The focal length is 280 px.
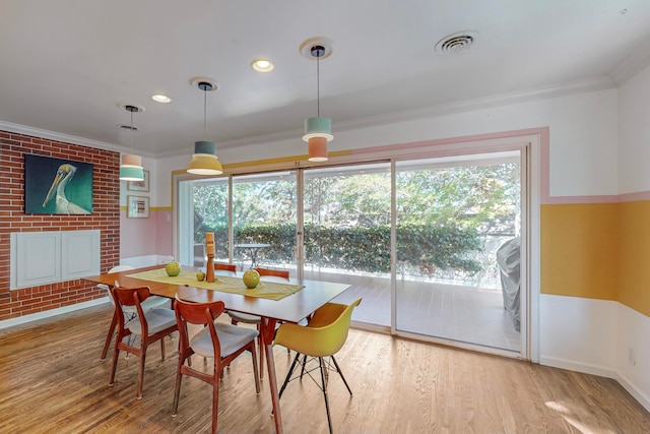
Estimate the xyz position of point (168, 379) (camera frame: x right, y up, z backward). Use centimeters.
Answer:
(-132, -136, -235)

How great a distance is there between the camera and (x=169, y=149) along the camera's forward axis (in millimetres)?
4727

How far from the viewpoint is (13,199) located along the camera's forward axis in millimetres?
3510

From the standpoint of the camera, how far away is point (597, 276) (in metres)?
2.38

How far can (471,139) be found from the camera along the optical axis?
2816 millimetres

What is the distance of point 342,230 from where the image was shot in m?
3.62

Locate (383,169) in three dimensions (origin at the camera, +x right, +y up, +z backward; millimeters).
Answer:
(702, 574, -3365)

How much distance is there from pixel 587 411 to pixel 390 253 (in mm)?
1946

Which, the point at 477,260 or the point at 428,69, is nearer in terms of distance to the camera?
the point at 428,69

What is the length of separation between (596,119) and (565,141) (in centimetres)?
27

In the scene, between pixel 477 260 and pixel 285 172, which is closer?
pixel 477 260

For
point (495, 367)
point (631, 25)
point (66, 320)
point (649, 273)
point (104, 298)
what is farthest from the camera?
point (104, 298)

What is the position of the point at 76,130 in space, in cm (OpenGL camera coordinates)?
(-327, 114, -368)

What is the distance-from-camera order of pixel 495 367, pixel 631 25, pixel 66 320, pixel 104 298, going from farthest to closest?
1. pixel 104 298
2. pixel 66 320
3. pixel 495 367
4. pixel 631 25

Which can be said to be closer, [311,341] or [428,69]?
[311,341]

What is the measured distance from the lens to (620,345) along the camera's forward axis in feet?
7.48

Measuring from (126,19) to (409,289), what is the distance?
3.29 meters

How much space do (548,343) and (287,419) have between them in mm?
2384

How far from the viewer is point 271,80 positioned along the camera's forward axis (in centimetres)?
234

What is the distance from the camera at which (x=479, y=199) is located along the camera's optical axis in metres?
2.88

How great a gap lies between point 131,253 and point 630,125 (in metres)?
6.38

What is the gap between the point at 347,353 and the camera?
9.21 ft

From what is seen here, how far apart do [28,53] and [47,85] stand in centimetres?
61
